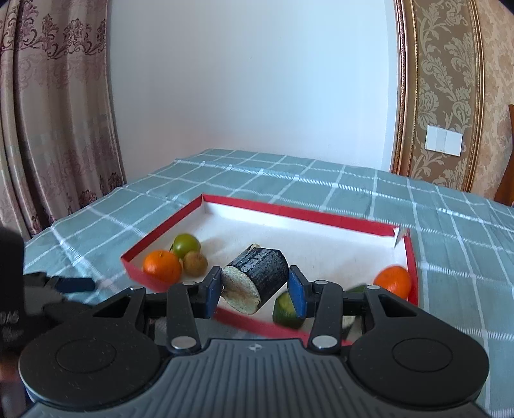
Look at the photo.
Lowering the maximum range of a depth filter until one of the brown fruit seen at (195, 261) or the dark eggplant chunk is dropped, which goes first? the brown fruit
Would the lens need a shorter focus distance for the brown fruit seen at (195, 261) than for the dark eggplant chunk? no
